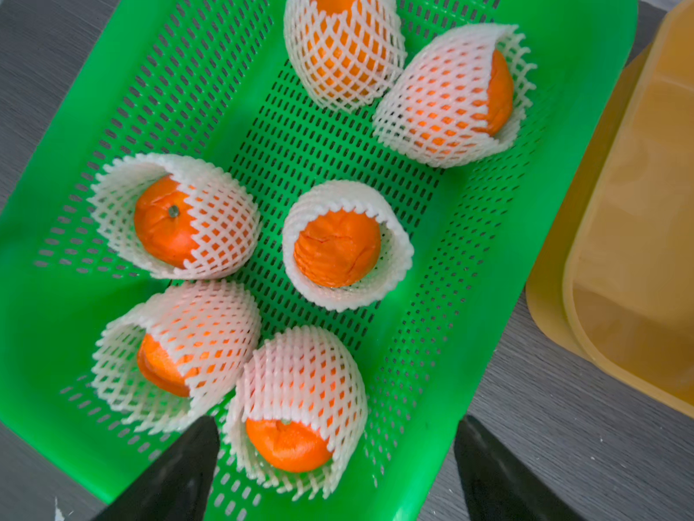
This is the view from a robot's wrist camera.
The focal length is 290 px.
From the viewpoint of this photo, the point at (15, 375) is 0.155 meters away.
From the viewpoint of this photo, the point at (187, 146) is 0.225 meters away.
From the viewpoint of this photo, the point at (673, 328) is 0.227 meters away.
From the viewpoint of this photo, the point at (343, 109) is 0.235 meters away.
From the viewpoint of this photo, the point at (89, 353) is 0.180 meters away.
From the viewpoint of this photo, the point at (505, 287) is 0.148 meters away.
